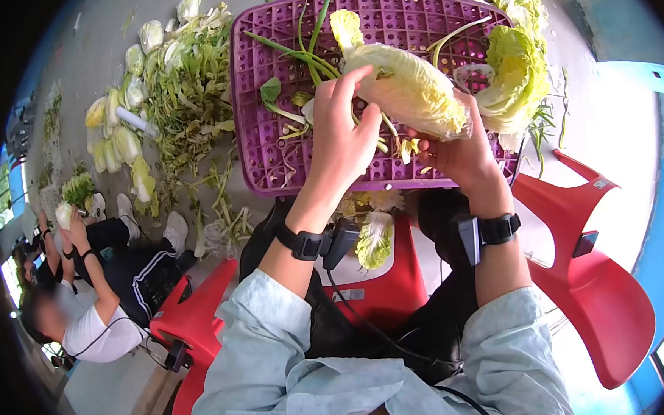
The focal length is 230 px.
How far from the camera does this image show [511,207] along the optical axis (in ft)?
0.79

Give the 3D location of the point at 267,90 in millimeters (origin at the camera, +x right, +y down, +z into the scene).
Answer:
(-120, -212, 375)

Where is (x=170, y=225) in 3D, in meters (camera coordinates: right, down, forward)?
(-0.756, 0.073, 0.896)

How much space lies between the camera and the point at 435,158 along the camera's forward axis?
0.32 m

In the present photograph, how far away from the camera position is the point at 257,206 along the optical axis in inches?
35.42

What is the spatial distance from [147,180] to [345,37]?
3.557ft

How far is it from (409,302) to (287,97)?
50.3 centimetres

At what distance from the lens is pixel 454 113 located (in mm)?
233

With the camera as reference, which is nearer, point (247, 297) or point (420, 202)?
point (247, 297)

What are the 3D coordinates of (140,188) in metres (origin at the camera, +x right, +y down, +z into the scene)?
(-0.954, -0.101, 0.863)

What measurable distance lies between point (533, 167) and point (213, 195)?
4.476 ft

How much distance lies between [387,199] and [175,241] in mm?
972

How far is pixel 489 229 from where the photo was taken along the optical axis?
25.3 cm

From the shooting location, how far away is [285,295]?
0.28m

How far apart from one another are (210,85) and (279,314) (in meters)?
0.77

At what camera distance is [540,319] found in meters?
0.89

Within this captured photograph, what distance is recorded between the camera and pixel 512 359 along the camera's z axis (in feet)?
0.54

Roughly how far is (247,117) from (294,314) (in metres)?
0.37

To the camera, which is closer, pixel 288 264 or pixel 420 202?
pixel 288 264

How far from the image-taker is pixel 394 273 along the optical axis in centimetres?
55.4
